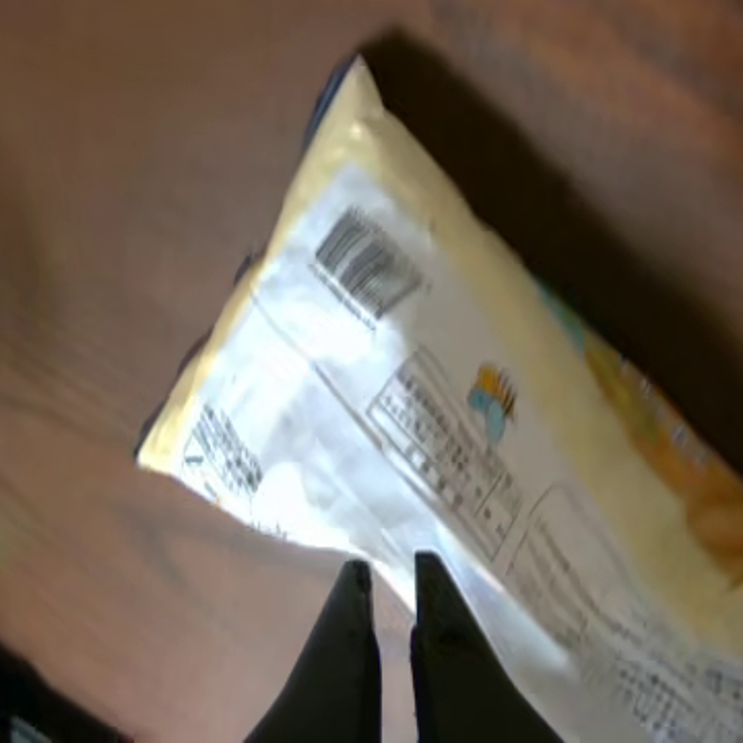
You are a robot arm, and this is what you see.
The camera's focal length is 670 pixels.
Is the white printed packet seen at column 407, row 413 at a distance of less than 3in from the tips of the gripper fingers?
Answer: yes
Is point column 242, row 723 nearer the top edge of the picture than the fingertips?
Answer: no
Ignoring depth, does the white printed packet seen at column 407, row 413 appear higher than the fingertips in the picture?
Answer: yes
